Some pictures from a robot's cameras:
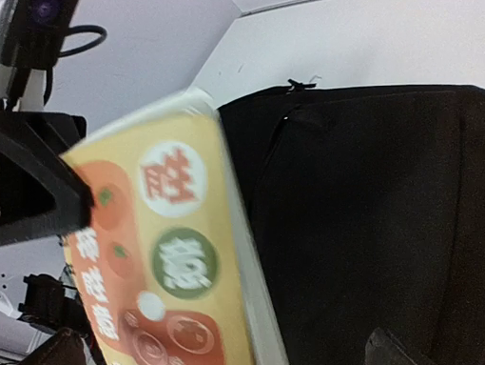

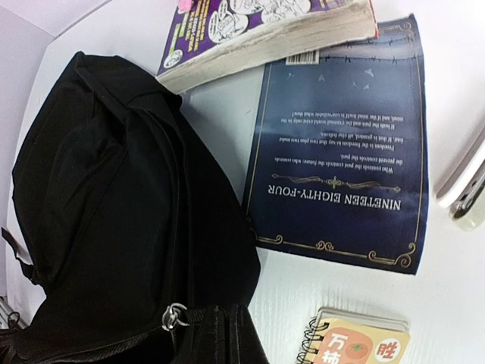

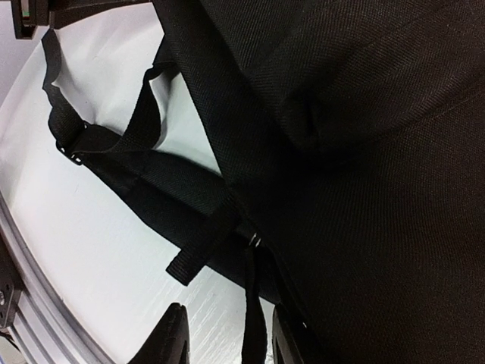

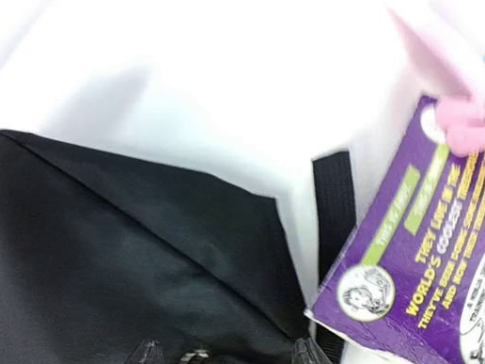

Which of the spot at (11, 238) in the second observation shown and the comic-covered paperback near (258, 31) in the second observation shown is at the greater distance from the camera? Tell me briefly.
Probably the spot at (11, 238) in the second observation shown.
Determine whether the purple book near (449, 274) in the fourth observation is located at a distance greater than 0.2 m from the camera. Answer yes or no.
no
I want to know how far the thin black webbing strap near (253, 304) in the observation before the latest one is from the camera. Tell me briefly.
Close to 0.099 m.
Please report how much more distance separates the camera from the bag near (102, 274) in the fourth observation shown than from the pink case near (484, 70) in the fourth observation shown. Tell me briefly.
Around 0.054 m deeper.
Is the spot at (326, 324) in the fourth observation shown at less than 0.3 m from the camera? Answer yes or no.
yes
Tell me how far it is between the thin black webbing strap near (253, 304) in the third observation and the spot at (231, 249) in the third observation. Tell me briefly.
Straight line: 0.035 m.
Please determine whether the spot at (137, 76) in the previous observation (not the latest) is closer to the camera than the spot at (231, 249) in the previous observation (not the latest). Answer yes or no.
no
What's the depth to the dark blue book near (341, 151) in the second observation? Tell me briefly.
I'd estimate 0.185 m.
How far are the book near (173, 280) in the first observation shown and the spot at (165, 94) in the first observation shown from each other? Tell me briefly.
Around 0.704 m.
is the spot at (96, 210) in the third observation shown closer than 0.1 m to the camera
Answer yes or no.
no
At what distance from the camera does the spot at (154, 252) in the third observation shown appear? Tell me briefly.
The depth is 0.148 m.
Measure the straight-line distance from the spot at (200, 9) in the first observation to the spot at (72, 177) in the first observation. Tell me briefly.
Just about 0.777 m.
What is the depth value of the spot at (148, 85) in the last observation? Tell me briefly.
It's 0.260 m away.
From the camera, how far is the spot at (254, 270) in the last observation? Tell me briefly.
0.154 m, roughly.
